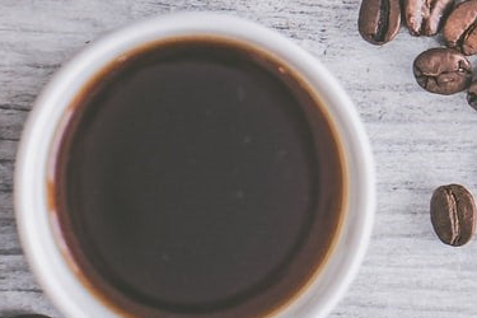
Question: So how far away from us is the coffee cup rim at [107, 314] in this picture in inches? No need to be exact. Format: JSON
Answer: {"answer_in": 12}

